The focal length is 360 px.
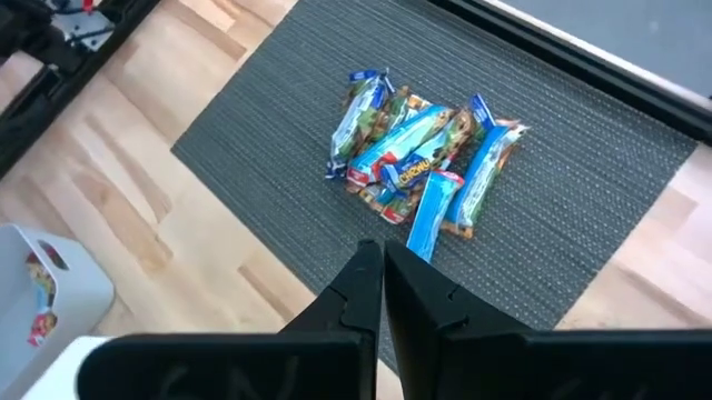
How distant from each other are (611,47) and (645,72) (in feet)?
3.454

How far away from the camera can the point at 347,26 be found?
0.471 meters

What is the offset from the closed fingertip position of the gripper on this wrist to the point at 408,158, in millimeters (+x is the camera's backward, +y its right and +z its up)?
(-254, 46, 59)

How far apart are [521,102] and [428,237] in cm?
18.2

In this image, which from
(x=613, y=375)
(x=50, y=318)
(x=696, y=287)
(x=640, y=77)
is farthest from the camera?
(x=50, y=318)

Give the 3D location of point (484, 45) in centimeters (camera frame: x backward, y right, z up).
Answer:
(-41.7, 15.3, 17.8)

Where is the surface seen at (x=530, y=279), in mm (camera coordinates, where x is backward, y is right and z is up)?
(-346, 170, -77)

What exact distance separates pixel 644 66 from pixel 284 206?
51.55 inches

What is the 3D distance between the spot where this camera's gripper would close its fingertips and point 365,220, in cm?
29.1

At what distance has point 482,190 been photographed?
0.358 metres

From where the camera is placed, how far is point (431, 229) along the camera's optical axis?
0.350 meters

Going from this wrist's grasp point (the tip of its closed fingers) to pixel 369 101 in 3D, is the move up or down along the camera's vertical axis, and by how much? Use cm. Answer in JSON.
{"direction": "up", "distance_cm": 12.3}

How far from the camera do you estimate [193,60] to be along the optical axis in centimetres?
52.4

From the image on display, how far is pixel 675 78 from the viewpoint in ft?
3.645

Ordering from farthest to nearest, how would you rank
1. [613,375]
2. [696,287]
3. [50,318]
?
[50,318] → [696,287] → [613,375]

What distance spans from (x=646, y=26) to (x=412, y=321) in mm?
1574

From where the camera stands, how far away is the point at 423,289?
7.2 cm

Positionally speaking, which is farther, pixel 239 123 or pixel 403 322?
pixel 239 123

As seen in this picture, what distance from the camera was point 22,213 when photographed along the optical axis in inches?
20.95

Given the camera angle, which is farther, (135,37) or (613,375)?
(135,37)

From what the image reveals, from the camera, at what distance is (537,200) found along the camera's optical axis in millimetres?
361

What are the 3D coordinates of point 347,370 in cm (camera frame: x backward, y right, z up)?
(-3.5, 0.0, -1.7)

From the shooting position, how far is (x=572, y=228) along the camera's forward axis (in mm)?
348

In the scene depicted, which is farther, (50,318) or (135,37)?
(135,37)

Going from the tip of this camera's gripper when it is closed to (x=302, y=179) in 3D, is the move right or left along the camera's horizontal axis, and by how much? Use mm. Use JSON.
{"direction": "left", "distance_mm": 70}

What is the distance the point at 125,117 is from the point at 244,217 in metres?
0.264

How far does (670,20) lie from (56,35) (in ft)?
5.340
